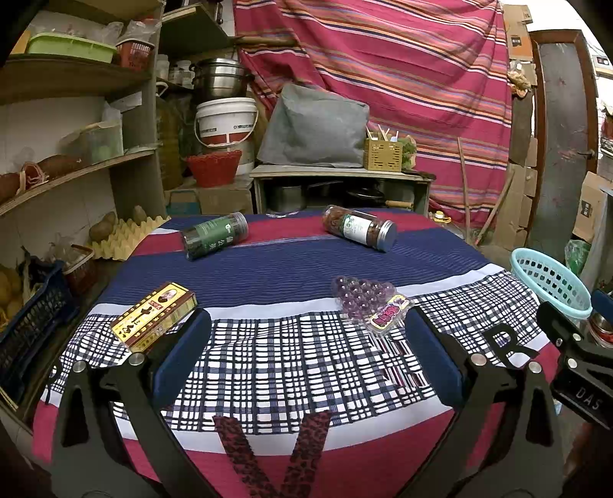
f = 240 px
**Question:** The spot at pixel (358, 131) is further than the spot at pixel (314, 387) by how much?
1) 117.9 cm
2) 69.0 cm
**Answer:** 2

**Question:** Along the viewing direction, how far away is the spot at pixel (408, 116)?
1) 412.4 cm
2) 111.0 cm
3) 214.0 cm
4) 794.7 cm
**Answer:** 2

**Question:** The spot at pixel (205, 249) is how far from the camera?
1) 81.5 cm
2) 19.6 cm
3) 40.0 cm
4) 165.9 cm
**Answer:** 3

